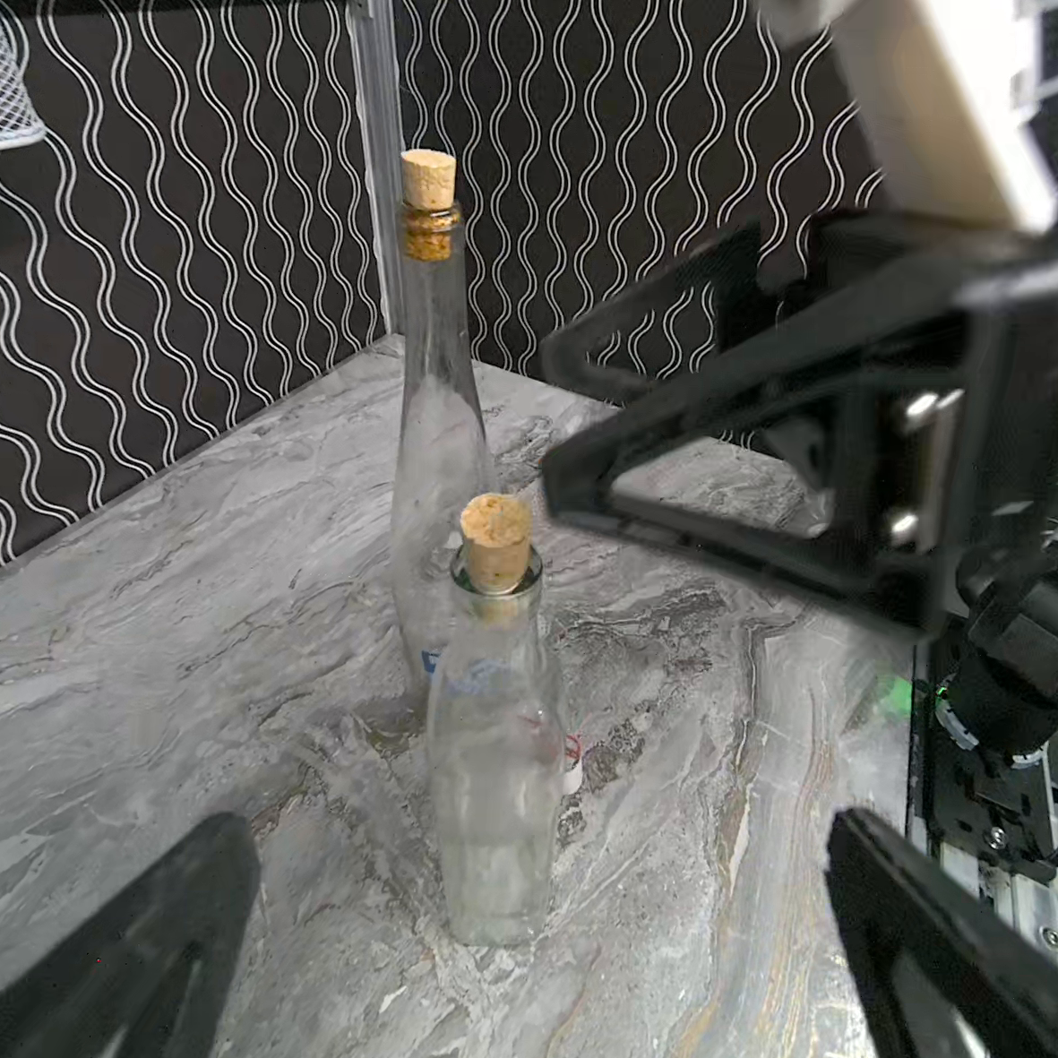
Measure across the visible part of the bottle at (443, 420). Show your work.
Real size ≈ 4.0 cm
Opposite edges: (402, 419), (482, 422)
Size in the image = √((482 − 402)² + (422 − 419)²) = 80 px
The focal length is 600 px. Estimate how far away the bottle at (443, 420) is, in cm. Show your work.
Depth = focal length × real size ÷ size in the image = 600 × 4.0 ÷ 80 = 30.0 cm
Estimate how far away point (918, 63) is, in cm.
11.6
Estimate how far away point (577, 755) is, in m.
0.424
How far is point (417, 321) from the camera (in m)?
0.272
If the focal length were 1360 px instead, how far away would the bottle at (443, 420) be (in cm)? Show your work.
Depth = focal length × real size ÷ size in the image = 1360 × 4.0 ÷ 80 = 68.0 cm
